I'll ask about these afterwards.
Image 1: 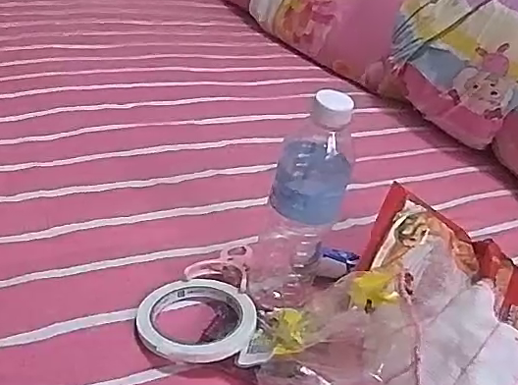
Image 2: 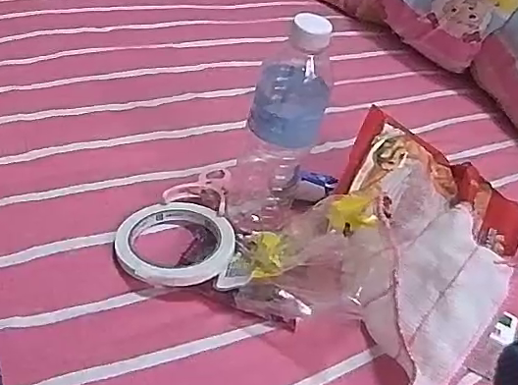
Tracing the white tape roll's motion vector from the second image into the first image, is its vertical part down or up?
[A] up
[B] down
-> B
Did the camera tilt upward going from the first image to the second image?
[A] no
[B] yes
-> A
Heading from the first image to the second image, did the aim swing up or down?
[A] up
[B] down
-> B
